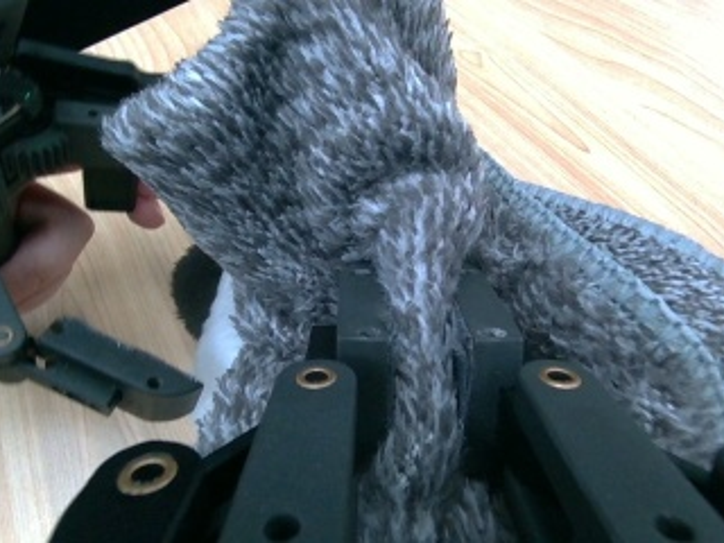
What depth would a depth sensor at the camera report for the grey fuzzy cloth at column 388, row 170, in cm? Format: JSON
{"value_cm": 9.2}
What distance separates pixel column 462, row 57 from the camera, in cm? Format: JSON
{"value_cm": 31.7}
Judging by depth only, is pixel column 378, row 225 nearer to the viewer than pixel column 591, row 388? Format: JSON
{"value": false}
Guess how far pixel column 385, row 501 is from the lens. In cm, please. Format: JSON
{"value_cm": 7.7}
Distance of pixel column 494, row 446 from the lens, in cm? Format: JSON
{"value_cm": 8.0}
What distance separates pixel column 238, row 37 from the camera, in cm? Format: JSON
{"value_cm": 9.1}
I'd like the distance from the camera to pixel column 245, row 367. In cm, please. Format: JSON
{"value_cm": 9.9}
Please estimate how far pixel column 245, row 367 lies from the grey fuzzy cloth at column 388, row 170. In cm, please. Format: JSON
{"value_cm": 4.8}
